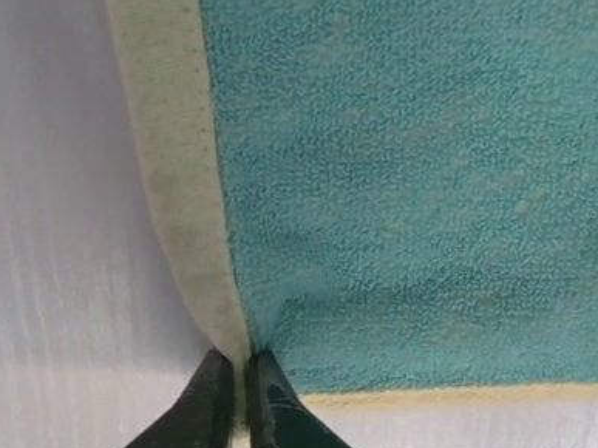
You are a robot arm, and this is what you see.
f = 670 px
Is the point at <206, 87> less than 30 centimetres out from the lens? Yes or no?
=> yes
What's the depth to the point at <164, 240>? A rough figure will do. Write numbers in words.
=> thirteen centimetres
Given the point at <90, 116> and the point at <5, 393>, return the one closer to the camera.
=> the point at <90, 116>
